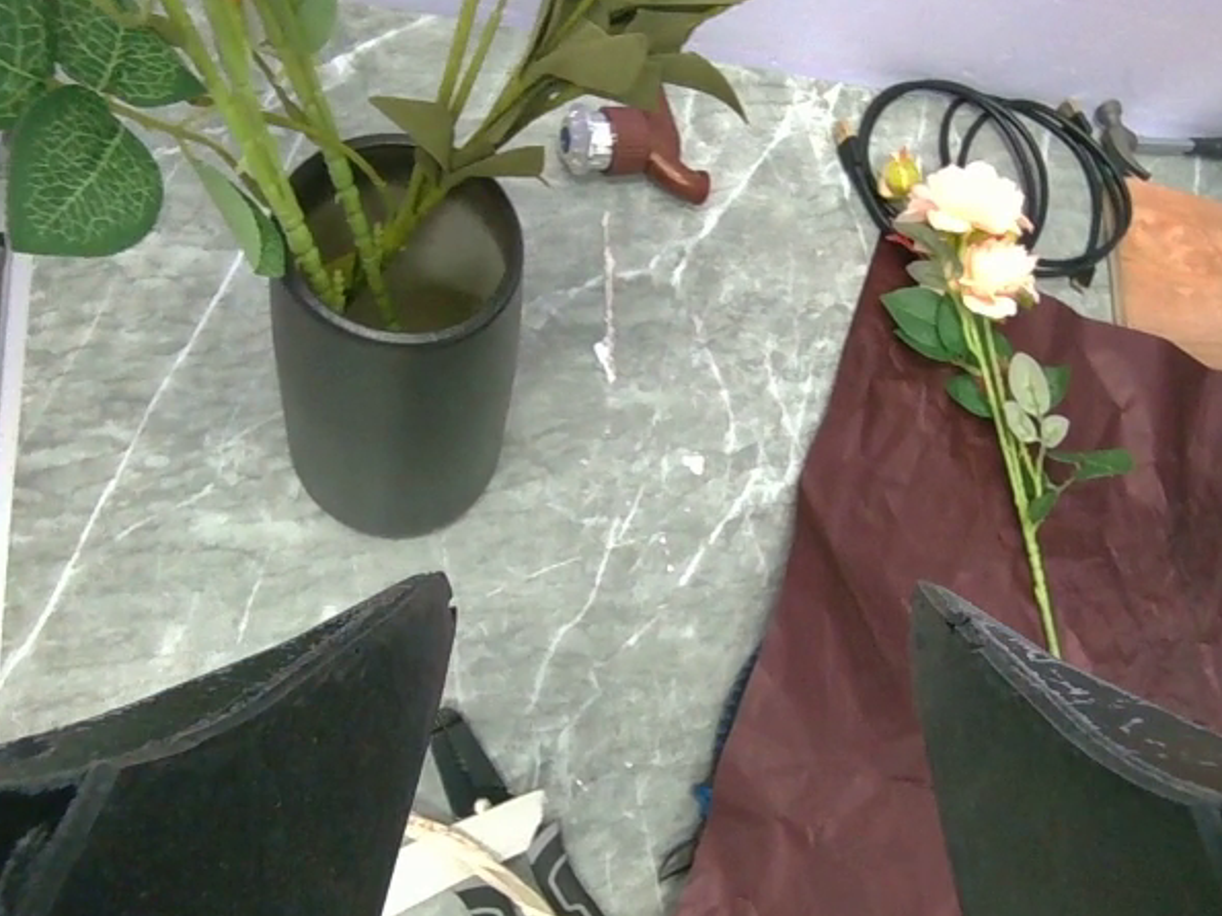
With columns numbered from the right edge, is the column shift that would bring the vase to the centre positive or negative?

Negative.

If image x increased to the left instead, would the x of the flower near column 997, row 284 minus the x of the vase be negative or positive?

Negative.

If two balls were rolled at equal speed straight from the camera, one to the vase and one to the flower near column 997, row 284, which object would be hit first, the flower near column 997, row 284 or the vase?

The vase.

